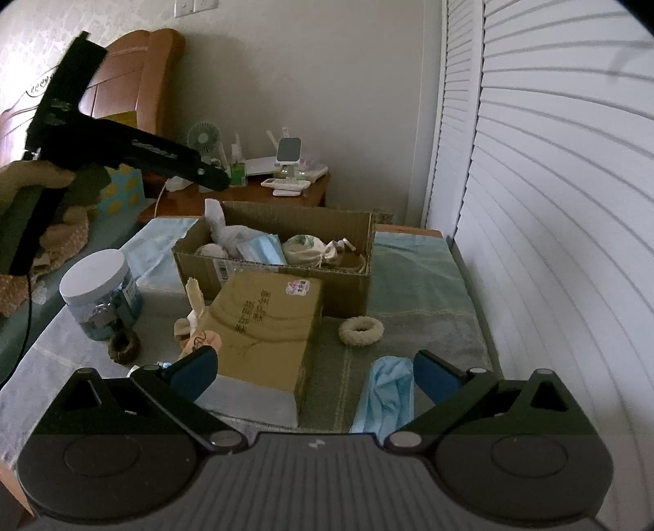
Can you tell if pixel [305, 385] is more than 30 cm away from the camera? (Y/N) N
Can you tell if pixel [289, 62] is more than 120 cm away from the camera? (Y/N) N
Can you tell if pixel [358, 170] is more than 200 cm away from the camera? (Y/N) N
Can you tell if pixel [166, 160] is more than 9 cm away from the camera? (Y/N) Y
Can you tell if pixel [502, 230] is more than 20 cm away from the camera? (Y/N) Y
